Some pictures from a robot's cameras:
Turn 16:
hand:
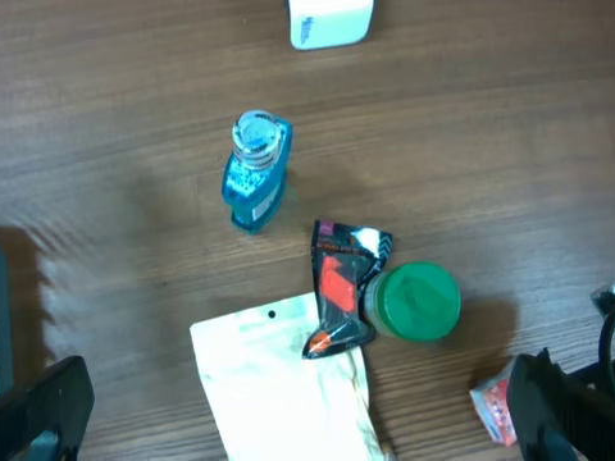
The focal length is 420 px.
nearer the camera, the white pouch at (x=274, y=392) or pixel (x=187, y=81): The white pouch at (x=274, y=392)
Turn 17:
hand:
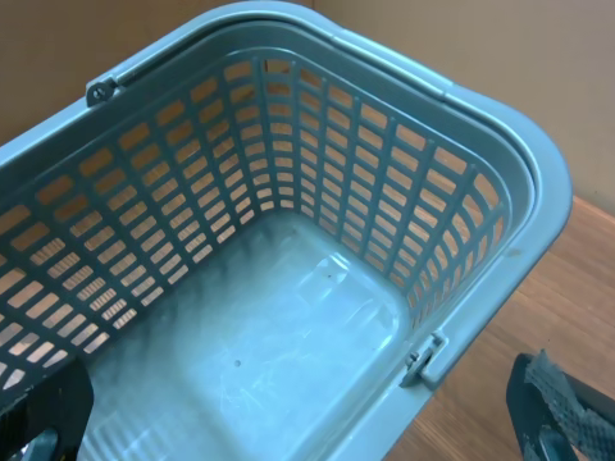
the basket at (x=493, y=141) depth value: 26 cm
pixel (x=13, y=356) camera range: 37 cm
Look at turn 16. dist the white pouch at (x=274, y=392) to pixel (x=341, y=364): 7 cm
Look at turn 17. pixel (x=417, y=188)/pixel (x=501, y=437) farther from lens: Pixel (x=501, y=437)
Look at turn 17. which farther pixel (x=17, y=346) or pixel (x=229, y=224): Pixel (x=229, y=224)
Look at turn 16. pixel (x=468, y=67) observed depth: 49 cm
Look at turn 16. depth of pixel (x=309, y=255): 43 cm
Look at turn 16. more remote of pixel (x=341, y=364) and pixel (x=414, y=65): Pixel (x=414, y=65)
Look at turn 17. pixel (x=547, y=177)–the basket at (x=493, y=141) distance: 4 cm
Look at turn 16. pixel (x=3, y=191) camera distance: 42 cm
